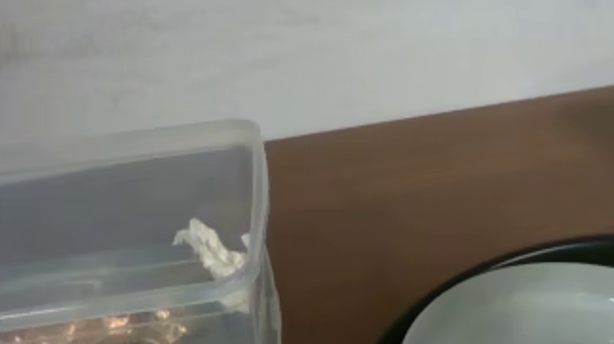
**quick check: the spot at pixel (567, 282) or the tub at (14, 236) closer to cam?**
Pretty sure it's the spot at pixel (567, 282).

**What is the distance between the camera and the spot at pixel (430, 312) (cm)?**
I'd say 33.9 centimetres.

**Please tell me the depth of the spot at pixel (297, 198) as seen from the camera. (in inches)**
Its depth is about 20.7 inches.

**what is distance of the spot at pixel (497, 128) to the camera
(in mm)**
612 millimetres from the camera.

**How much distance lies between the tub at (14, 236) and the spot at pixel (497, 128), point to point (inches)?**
My estimate is 17.3 inches.

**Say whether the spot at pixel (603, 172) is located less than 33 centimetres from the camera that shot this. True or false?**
false

